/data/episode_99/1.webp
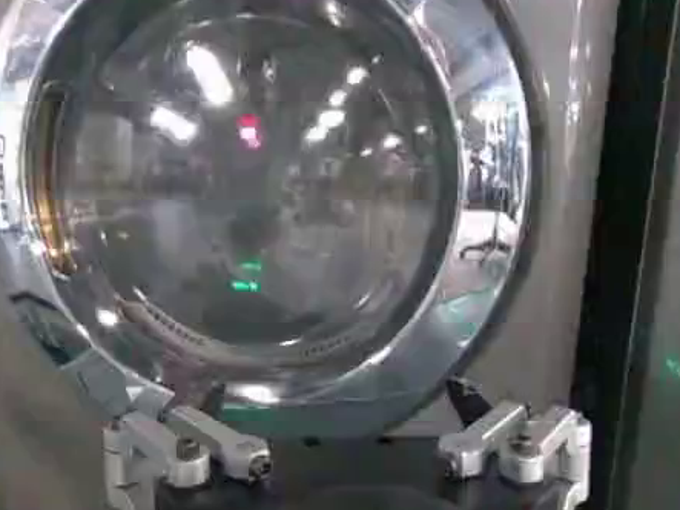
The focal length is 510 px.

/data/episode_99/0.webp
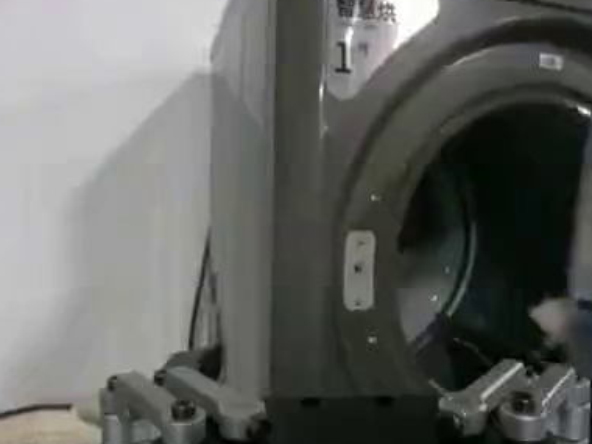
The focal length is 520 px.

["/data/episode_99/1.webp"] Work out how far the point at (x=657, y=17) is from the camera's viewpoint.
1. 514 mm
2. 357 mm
1

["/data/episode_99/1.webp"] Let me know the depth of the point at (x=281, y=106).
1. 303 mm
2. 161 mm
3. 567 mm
3

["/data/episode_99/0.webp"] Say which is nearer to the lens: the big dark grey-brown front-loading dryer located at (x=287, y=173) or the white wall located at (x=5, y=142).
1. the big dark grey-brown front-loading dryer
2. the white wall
1

